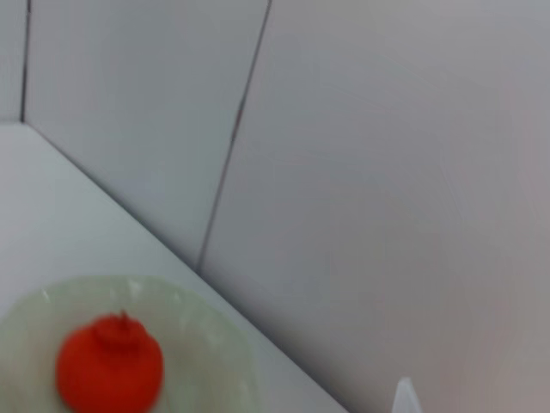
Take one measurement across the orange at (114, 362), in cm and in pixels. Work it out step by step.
Real size ≈ 8.3 cm
Endpoints: (56, 362), (162, 362)
Size in the image = 162 - 56 = 106 px
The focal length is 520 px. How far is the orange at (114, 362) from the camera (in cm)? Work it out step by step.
Depth = focal length * real size / size in the image = 520 * 8.3 / 106 = 40.7 cm
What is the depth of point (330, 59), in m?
0.47
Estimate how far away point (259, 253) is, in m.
0.58
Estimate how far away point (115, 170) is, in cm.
71.3
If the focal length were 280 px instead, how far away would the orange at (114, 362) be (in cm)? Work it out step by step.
Depth = focal length * real size / size in the image = 280 * 8.3 / 106 = 21.9 cm
